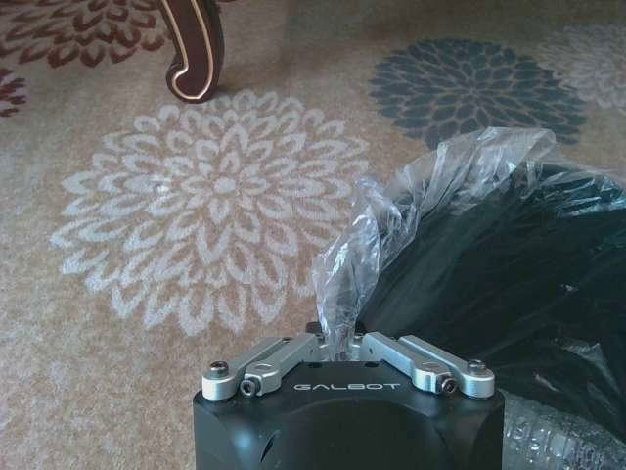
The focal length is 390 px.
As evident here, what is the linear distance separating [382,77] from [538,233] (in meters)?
0.57

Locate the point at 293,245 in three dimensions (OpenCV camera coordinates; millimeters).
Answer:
(-27, 7, 493)

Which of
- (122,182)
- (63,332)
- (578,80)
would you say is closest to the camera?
(63,332)

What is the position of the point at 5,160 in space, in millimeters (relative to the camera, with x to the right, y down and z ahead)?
(-456, -118, 563)

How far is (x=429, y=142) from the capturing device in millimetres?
612

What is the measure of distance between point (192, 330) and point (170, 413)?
8.6 centimetres

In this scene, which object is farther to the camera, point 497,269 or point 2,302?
point 2,302

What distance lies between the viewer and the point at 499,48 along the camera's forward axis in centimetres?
77.4

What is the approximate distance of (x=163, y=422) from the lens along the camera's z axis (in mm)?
372

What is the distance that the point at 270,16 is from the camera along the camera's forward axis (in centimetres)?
82.1

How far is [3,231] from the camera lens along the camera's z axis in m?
0.49

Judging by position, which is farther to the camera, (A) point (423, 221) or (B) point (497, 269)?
(B) point (497, 269)

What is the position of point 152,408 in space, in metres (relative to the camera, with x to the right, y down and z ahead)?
(-0.161, 0.167, 0.379)

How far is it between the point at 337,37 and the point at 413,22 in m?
0.18

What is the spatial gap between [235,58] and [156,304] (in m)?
0.51

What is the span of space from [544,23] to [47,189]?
39.81 inches

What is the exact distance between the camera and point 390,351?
0.15 meters

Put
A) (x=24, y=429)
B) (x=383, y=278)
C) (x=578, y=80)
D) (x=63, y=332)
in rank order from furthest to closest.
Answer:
(x=578, y=80), (x=63, y=332), (x=24, y=429), (x=383, y=278)

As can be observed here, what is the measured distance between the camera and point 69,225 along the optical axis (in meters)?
0.50

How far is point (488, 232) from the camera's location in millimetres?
204

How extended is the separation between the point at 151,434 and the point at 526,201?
37.6 cm

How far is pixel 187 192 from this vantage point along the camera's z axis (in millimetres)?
538

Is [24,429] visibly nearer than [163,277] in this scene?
Yes
